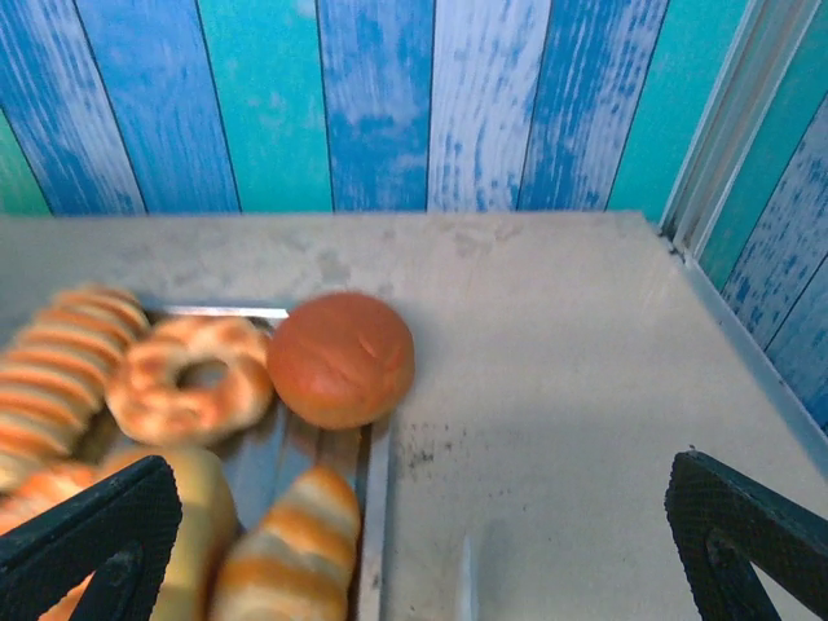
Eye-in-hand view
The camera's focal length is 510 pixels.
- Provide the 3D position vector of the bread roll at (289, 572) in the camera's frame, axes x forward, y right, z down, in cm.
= (21.7, -5.4, 11.4)
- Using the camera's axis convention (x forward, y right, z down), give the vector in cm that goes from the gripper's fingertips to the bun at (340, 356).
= (19.6, -4.4, -0.5)
